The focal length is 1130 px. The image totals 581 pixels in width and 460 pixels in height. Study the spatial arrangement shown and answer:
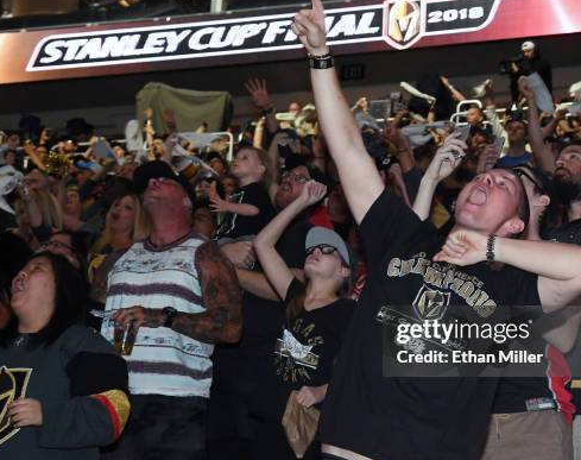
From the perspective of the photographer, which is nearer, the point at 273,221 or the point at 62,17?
the point at 273,221

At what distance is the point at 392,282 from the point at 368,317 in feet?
0.42

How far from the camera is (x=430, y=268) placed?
334 centimetres

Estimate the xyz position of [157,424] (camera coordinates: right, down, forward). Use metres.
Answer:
(-0.59, 0.87, 5.04)

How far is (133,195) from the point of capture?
6954mm

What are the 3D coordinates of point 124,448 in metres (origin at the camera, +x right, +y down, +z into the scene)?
(-0.74, 0.97, 5.01)

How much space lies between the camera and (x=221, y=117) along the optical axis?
51.9ft

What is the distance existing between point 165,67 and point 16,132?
4.06 metres

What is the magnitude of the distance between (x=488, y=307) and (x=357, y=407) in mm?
490

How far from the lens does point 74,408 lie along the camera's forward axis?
400 cm

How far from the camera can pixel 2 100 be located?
70.0ft

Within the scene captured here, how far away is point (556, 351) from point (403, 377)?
146cm

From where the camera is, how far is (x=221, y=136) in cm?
1303

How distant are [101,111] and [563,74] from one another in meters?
8.69

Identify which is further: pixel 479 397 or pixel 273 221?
pixel 273 221

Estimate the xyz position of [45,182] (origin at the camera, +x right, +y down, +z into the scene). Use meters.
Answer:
(-1.95, -0.38, 9.06)

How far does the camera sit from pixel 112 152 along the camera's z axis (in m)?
12.1

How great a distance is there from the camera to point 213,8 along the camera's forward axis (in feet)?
63.9

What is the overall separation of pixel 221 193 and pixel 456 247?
5.04m

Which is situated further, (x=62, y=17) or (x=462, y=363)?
(x=62, y=17)

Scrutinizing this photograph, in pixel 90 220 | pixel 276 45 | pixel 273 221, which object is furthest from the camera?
pixel 276 45

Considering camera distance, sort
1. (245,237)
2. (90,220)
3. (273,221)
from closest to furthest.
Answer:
1. (273,221)
2. (245,237)
3. (90,220)

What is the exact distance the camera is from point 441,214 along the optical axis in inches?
288
